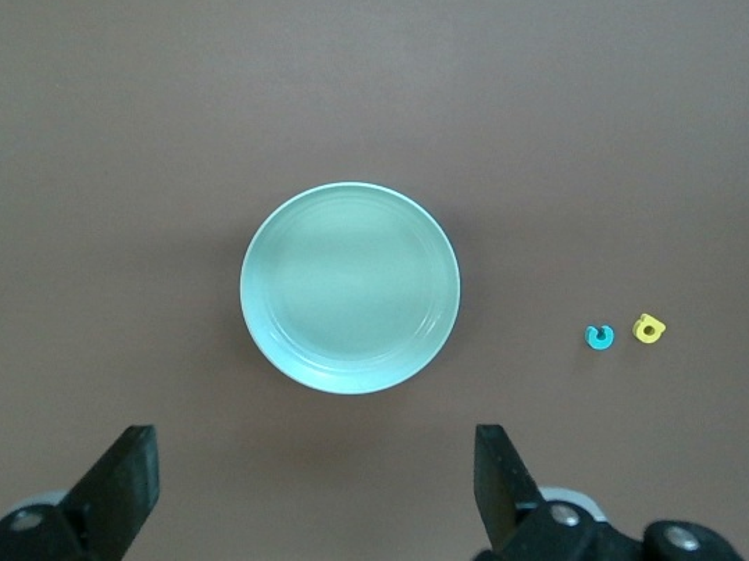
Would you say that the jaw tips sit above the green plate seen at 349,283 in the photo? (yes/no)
No
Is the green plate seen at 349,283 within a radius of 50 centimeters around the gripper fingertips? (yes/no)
Yes
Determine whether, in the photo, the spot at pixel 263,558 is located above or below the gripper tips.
Below
